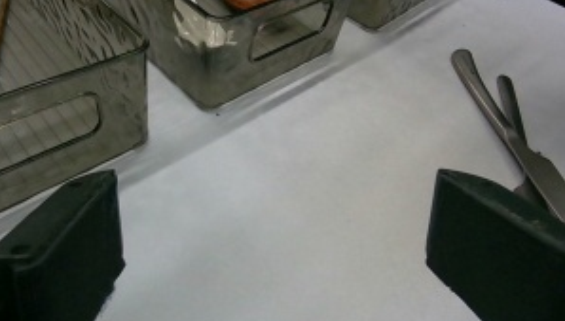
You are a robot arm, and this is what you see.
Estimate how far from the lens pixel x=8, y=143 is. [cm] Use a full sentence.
The distance from the camera to pixel x=8, y=143 is 23.9 cm.
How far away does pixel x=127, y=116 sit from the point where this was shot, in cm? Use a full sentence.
In camera coordinates, pixel x=127, y=116 has a depth of 23.4 cm.
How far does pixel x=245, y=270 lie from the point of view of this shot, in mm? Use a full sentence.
Pixel x=245, y=270 appears at a camera distance of 225 mm.
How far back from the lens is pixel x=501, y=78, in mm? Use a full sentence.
The z-distance from the camera to pixel x=501, y=78 is 395 mm.
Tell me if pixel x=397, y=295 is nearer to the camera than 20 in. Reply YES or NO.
YES
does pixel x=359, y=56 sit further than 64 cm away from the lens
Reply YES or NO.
NO
